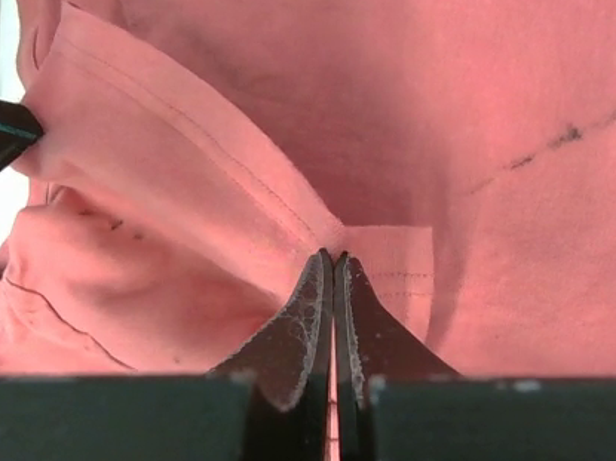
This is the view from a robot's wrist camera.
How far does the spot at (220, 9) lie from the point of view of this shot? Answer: Around 8.7 inches.
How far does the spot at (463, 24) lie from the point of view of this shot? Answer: Around 6.9 inches.
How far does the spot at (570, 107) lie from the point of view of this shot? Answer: Around 6.5 inches.
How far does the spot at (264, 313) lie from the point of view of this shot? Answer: Around 8.3 inches.
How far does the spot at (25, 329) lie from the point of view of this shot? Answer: Around 10.5 inches.
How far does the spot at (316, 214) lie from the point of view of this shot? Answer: Around 6.6 inches.
